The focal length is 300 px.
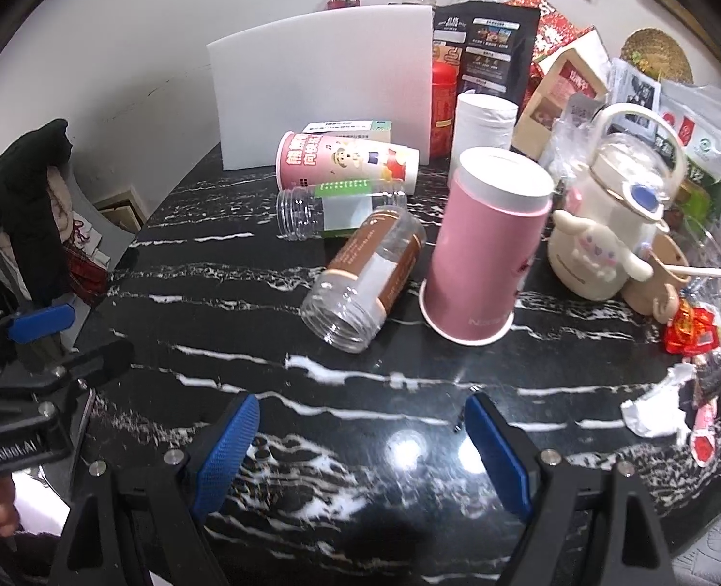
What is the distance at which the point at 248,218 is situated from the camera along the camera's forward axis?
14.35 inches

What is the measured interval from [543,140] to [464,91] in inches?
5.69

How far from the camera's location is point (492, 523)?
14.4cm

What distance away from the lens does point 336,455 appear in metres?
0.187

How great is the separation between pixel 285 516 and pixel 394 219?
0.803 ft

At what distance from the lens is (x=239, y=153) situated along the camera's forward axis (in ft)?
1.459

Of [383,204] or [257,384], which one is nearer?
[257,384]

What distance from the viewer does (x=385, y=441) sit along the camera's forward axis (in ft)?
0.628

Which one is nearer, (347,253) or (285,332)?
(347,253)

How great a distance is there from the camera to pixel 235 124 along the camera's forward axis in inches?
16.17

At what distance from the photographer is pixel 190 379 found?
0.228 metres

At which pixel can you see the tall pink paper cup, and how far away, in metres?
(483, 254), 0.172 metres

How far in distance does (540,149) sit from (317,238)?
33.0 cm

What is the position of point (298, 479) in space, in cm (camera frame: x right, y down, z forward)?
(-4.4, 13.0, 17.6)

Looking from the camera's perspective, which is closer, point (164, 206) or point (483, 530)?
point (483, 530)

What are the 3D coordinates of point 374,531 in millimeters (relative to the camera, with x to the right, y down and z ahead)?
(10, 157, 151)

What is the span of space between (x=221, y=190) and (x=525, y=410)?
495 mm

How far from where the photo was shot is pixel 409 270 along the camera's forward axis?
24.3 cm

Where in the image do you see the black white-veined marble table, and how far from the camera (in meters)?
(208, 278), 0.303 meters
